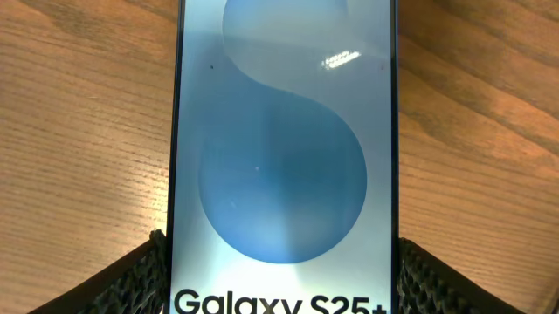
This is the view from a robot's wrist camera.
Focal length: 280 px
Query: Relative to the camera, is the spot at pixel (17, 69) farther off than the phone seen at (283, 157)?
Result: yep
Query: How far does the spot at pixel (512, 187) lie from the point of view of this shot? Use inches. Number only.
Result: 6.1
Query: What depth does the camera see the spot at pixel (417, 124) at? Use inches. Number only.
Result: 5.5
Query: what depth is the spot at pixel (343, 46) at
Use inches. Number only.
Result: 3.6
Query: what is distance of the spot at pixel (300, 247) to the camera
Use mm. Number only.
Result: 89
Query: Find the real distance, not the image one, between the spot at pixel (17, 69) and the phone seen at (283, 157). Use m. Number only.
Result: 0.126
